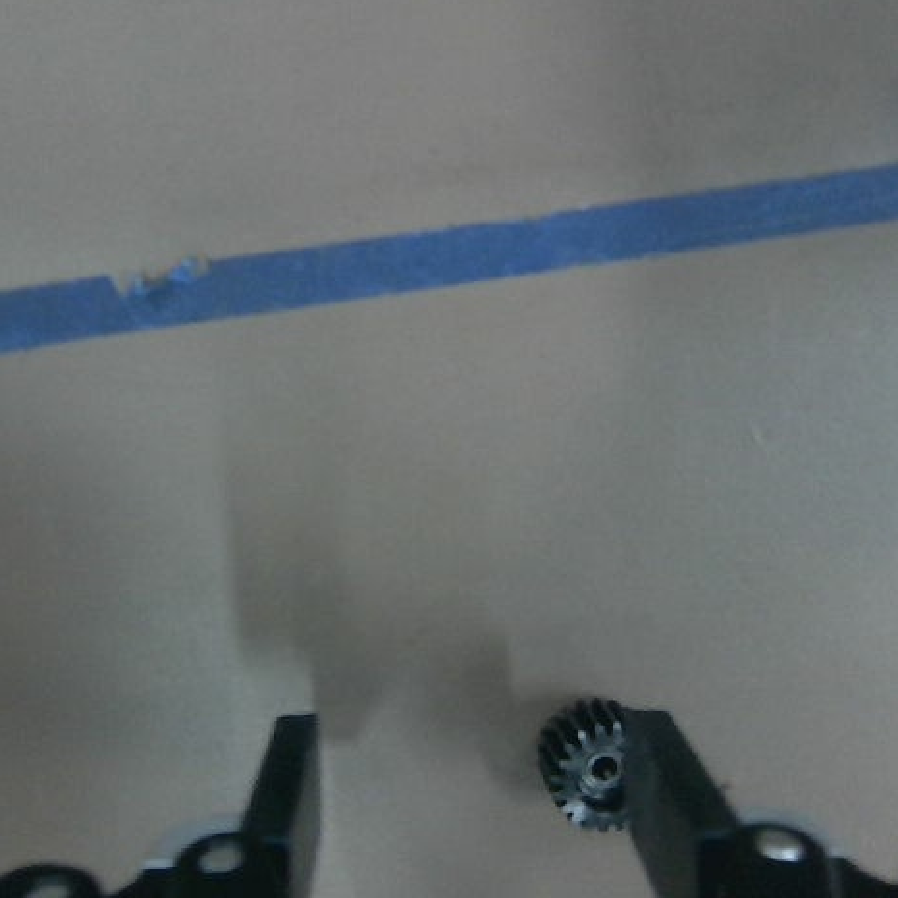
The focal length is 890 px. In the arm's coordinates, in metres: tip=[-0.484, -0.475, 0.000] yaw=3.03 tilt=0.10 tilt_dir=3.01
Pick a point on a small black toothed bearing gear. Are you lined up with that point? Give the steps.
Small black toothed bearing gear: at (582, 744)
Spot straight below the gripper: (462, 734)
Offset right in the image ≈ 0.021 m
Offset up in the image ≈ 0.000 m
Image right, in the arm's axes = (cos(yaw), sin(yaw)) = (cos(3.03), sin(3.03)) = (-0.994, 0.111)
Image up, in the arm's axes = (-sin(yaw), cos(yaw)) = (-0.111, -0.994)
Move = offset right · image right + offset up · image up = 0.021 · (-0.994, 0.111) + 0.000 · (-0.111, -0.994) = (-0.021, 0.002) m
New position = tip + move = (-0.484, -0.475) + (-0.021, 0.002) = (-0.505, -0.473) m
Length of the move = √((-0.021)² + 0.002²) = 0.021 m
Lined up (within 0.02 m)? 0.021 ≥ 0.02, so no
